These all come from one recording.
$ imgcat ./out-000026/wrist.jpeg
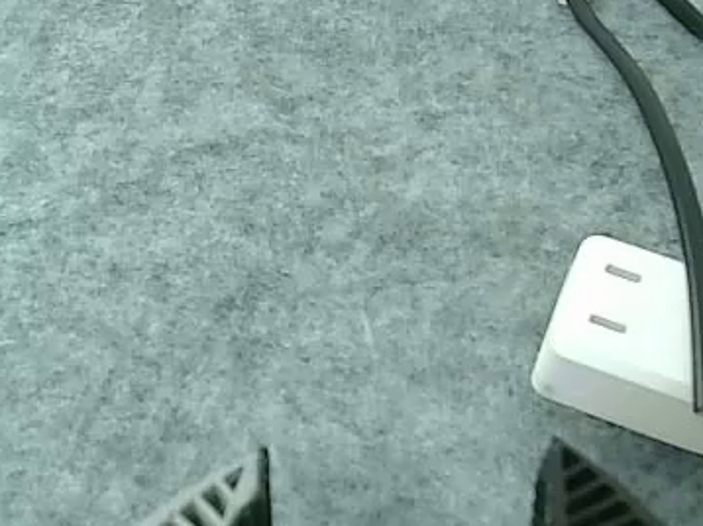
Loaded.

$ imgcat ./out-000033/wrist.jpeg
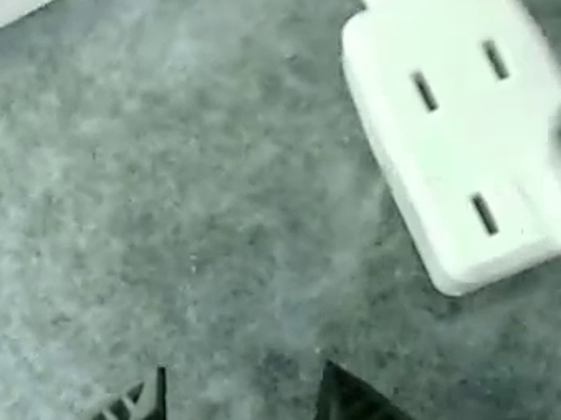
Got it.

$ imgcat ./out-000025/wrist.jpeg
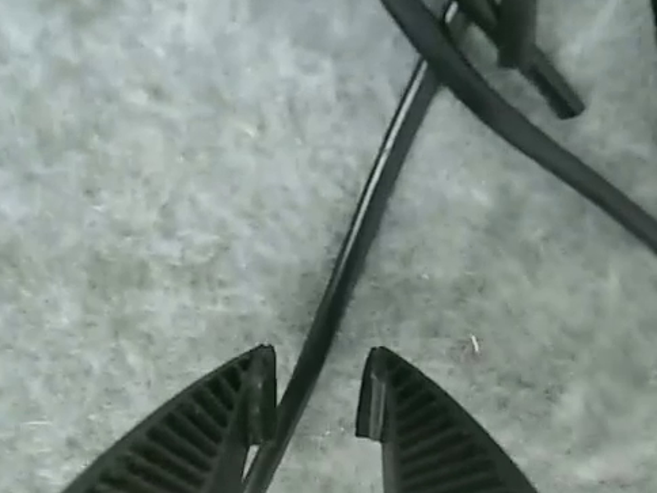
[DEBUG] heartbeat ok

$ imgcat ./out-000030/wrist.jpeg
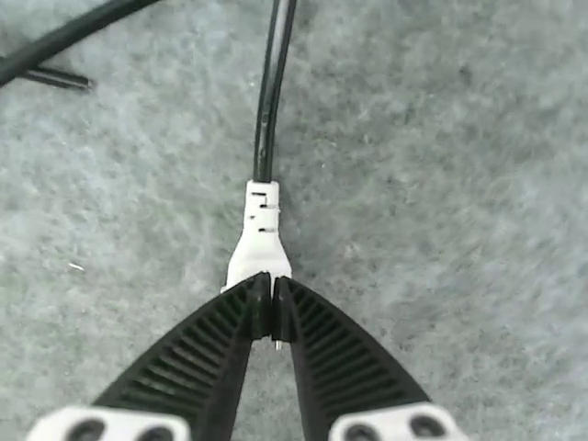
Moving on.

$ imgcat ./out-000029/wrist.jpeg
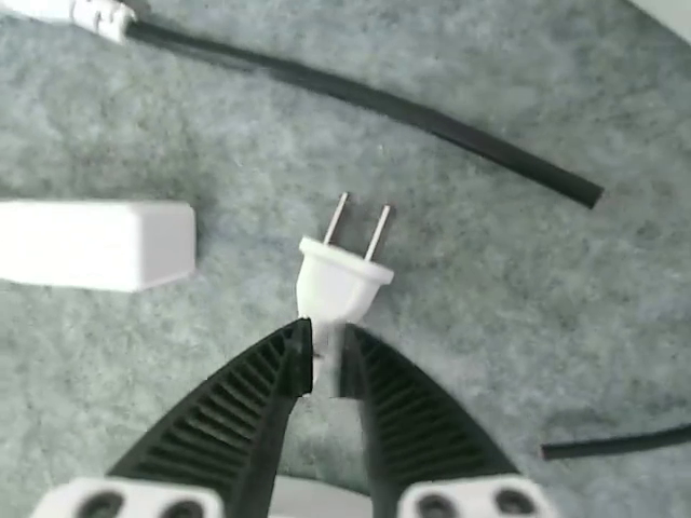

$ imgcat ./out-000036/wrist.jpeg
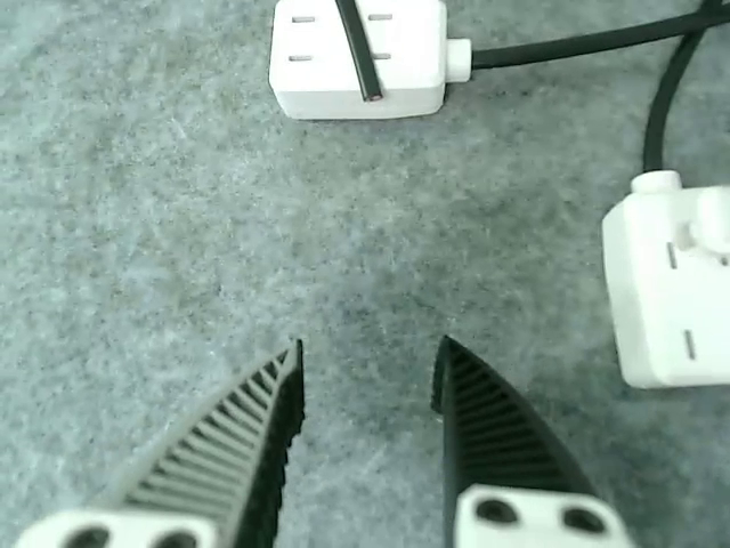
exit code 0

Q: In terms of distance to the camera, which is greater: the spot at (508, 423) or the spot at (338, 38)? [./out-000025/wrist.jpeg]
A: the spot at (508, 423)
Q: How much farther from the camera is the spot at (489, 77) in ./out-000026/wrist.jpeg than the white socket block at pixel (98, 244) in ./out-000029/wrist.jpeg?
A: 4.8 inches
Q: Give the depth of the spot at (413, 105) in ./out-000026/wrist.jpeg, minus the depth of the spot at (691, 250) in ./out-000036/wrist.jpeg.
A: 4.0 inches
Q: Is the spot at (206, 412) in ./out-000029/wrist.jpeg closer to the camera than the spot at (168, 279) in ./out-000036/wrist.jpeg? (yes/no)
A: yes
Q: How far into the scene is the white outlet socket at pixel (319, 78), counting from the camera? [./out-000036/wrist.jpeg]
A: 5.8 inches
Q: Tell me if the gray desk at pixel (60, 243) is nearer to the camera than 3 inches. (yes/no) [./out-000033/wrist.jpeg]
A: no
